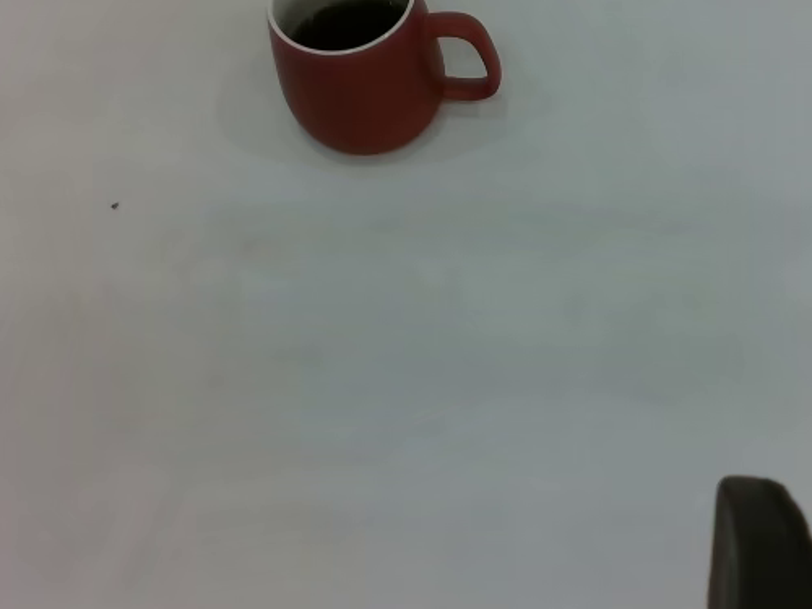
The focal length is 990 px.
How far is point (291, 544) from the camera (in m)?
0.42
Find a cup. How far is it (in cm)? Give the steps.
Position in the image: (369, 96)
Endpoints: (283, 92), (427, 10)
Size in the image = sqrt((427 - 283)^2 + (92 - 10)^2) = 166 px
Real size ≈ 8.4 cm
Distance = focal length * real size / size in the image = 990 * 8.4 / 166 = 50.1 cm
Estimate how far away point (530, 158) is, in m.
0.52
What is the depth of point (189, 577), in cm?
41.7
